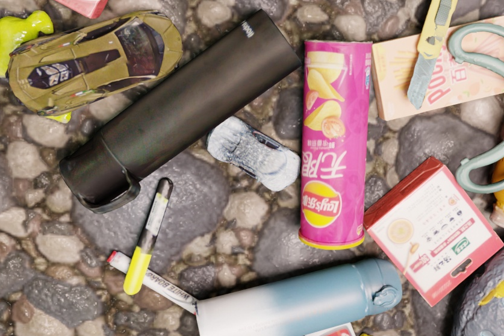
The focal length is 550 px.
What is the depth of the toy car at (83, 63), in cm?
50.6
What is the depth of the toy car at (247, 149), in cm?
57.9
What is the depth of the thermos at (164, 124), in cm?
53.0
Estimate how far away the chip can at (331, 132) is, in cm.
57.2
